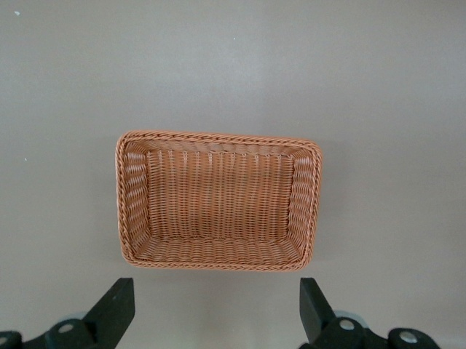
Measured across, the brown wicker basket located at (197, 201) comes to 24.1 cm.
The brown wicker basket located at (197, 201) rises 6.1 cm from the table.
